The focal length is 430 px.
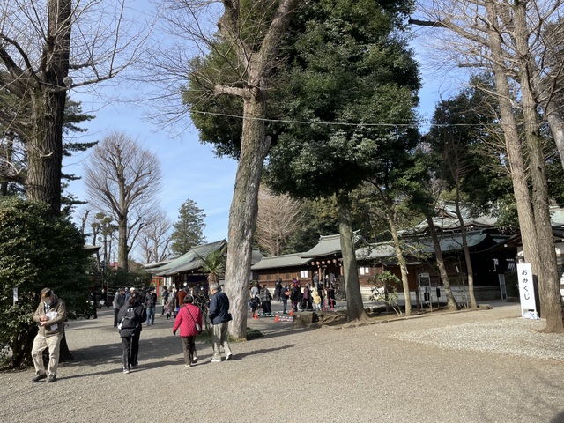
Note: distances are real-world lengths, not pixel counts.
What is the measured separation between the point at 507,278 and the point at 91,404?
20787mm

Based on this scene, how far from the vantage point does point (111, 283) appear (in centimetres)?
3119

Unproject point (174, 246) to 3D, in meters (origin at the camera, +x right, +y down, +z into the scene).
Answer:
(-14.10, 4.55, 56.34)

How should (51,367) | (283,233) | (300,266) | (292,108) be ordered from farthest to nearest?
1. (283,233)
2. (300,266)
3. (292,108)
4. (51,367)

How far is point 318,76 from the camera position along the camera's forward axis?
13008 mm

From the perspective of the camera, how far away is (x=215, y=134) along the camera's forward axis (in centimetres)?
1465

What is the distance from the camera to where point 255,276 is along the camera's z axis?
37.4 metres

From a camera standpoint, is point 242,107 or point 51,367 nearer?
point 51,367

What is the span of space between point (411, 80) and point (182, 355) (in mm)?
11663

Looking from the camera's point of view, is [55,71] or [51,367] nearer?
[51,367]

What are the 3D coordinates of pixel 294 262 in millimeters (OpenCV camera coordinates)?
(957, 3795, 32312)

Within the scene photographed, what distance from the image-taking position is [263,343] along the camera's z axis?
33.2ft

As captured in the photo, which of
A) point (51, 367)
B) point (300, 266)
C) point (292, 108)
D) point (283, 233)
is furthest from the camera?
point (283, 233)

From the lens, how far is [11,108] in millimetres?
9297

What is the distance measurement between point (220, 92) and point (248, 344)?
260 inches

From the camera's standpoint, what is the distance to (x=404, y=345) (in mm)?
8938

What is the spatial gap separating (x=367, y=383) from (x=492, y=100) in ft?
40.9

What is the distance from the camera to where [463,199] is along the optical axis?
20047mm

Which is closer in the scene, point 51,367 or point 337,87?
point 51,367

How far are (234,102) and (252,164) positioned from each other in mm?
3396

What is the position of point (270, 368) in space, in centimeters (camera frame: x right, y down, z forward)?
(-20, 260, 714)

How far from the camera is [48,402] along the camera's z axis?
562cm

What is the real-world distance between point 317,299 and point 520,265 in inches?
417
